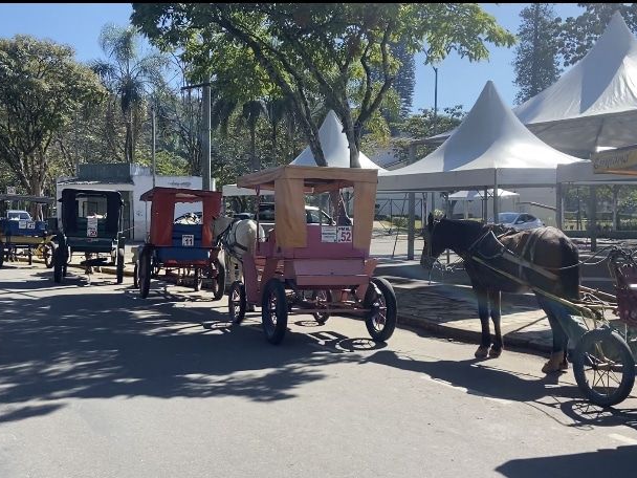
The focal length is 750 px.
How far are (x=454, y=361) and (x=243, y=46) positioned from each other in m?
10.7

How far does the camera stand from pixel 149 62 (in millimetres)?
41869

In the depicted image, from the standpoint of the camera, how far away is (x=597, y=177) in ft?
50.7

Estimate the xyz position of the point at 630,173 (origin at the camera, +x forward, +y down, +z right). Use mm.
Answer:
(8967, -770, 3659)

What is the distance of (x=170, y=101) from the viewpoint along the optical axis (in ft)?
150

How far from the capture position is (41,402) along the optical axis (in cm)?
701

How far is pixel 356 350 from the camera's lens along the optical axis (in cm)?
984

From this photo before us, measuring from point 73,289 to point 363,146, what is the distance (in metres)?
34.2

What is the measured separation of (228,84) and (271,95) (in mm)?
1591

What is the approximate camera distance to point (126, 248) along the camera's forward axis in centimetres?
3045

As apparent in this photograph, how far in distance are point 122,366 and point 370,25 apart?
9.00 meters

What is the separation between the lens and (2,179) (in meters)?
54.7

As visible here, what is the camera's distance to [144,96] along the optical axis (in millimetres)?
41952

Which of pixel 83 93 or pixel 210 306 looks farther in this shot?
pixel 83 93

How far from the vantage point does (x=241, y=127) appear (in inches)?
1629

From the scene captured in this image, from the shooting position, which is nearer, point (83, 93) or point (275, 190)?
point (275, 190)

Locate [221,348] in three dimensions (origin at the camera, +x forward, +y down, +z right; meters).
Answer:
(9.77, 1.43, -1.27)

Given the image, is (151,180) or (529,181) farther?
(151,180)

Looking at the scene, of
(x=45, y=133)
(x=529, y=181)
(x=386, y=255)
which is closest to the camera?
(x=529, y=181)

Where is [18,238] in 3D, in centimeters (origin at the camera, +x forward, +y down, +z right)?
(2206, -2, -894)

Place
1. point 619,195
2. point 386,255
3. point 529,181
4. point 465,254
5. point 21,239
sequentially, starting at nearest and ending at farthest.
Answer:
point 465,254 → point 529,181 → point 21,239 → point 386,255 → point 619,195

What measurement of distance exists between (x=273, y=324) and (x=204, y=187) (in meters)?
11.1

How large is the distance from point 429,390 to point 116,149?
46448 mm
